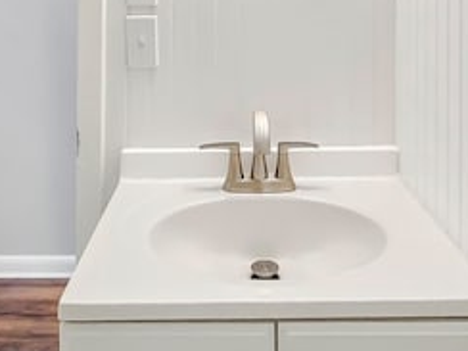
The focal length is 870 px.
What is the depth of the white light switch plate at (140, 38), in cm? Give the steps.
Opposite edges: (141, 14), (142, 70)
Real span ≈ 12.0 cm
Span in pixels = √((142 − 141)² + (70 − 14)²) = 56 px
Depth = focal length × real span / span in pixels = 870 × 12.0 / 56 = 186.4 cm
